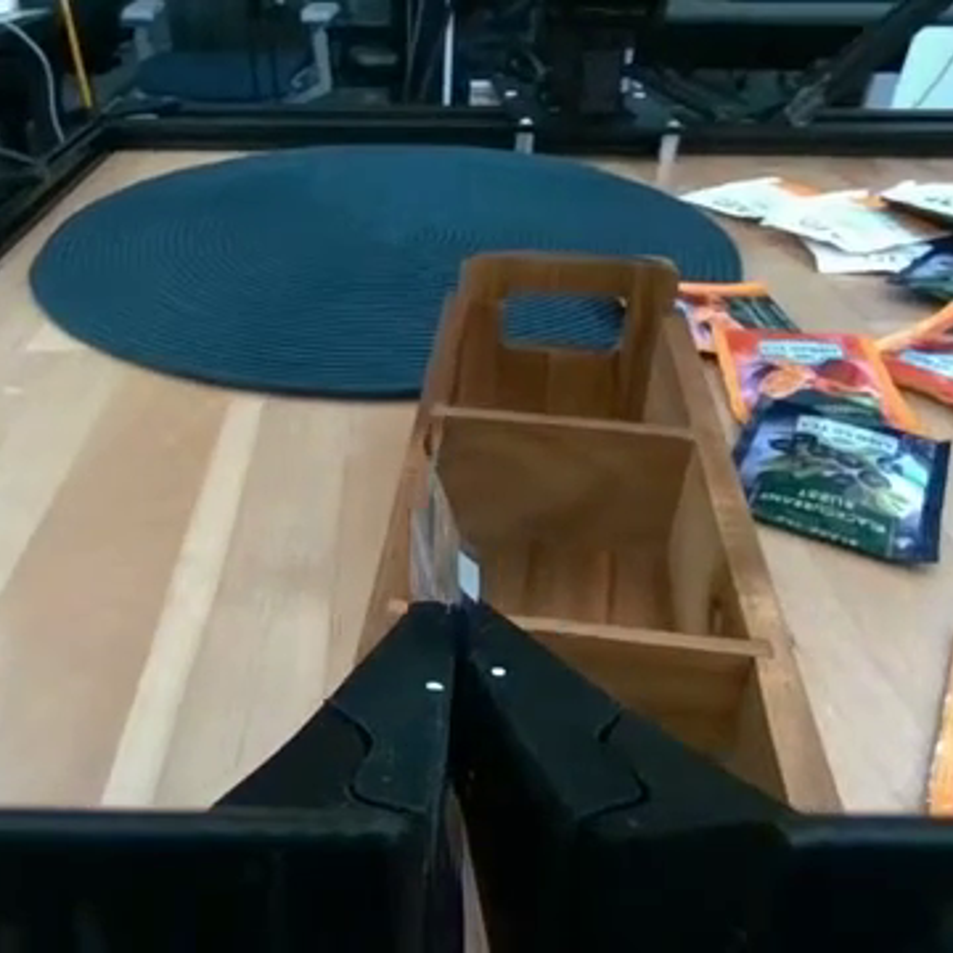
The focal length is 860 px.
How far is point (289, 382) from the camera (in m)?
0.337
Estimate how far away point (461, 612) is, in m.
0.098
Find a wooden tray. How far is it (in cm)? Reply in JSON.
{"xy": [573, 440], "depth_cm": 22.5}
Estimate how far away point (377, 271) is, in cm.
43.4
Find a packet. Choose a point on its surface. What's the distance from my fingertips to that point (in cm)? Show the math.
Where the fingertips would meet: pixel (452, 635), depth ≈ 11.0 cm
Packet: pixel (821, 369), depth ≈ 34.1 cm
Forward = object depth − fingertip depth = 34.1 − 11.0 = 23.1 cm
Right of the fingertips ≈ 17.0 cm
Down from the fingertips ≈ -6.6 cm
Distance = √(forward² + right² + down²) = √(23.1² + 17.0² + (-6.6)²) = 29.4 cm
